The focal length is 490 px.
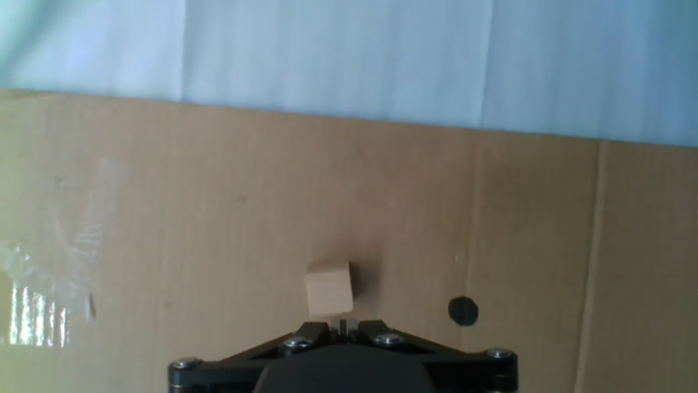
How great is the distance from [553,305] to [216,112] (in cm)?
27.9

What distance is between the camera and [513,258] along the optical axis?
357 millimetres

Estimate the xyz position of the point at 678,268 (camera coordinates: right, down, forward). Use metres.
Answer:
(0.236, 0.055, 0.357)

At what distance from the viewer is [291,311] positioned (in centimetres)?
36.0

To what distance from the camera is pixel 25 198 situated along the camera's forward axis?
0.35m

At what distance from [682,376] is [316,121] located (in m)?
0.33

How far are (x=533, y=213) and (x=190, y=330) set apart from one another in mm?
263

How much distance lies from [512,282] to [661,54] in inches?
7.66

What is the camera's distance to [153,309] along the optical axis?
1.179 feet

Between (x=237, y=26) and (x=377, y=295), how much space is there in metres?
0.22

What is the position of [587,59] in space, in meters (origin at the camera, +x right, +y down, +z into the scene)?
(0.168, -0.094, 0.353)

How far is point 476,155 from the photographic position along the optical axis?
0.35m

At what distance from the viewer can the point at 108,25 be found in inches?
13.78

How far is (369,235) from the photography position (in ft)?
1.17

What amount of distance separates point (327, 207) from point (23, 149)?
0.720ft

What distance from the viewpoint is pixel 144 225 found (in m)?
0.35

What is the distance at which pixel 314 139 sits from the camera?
35.2 centimetres

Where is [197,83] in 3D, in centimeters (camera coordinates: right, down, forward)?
(-11.0, -7.8, 35.3)
